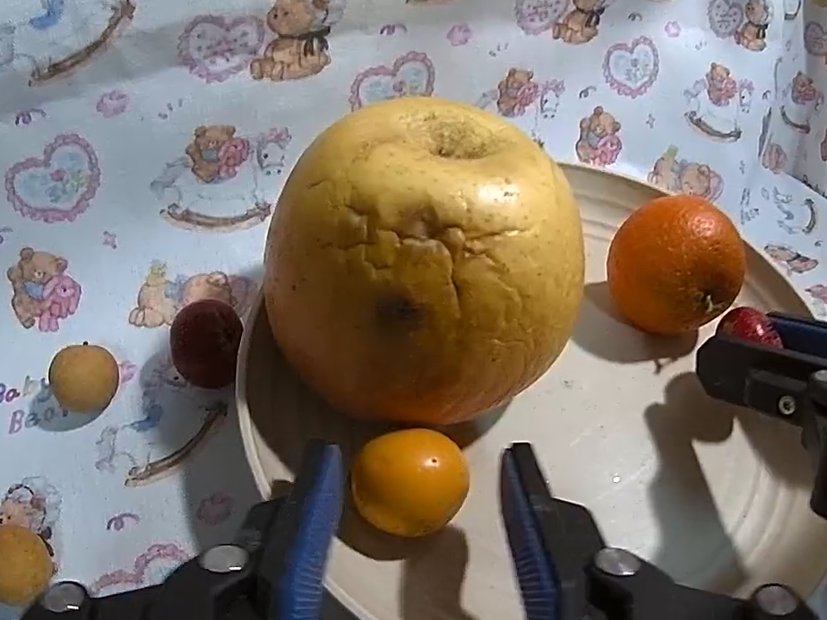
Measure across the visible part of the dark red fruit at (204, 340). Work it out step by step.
Real size ≈ 2.8 cm
Edge pixels: (197, 387), (211, 298)
Apparent size = sqrt((211 - 197)^2 + (387 - 298)^2) = 90 px
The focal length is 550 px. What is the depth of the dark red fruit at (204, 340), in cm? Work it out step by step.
Distance = focal length * real size / apparent size = 550 * 2.8 / 90 = 17.1 cm
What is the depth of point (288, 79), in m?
0.179
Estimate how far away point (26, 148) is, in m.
0.144
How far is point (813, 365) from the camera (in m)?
0.111
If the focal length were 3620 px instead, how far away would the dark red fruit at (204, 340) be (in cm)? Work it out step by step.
Distance = focal length * real size / apparent size = 3620 * 2.8 / 90 = 112.6 cm
